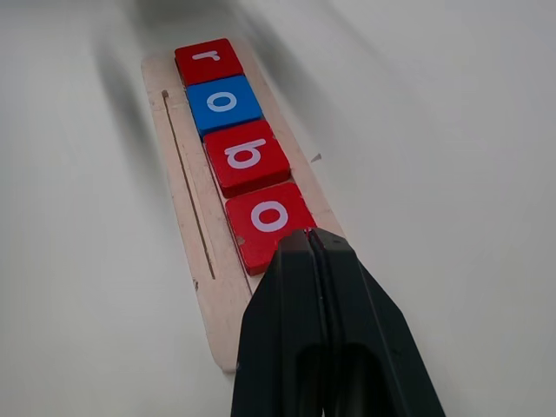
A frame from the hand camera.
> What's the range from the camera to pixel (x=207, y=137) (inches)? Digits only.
5.8
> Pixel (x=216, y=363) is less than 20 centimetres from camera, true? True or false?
true
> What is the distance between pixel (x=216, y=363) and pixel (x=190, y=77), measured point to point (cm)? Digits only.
12.8
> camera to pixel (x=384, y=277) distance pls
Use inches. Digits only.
5.2
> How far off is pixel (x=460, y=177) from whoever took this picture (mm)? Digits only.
158
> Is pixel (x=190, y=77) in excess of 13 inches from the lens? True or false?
false
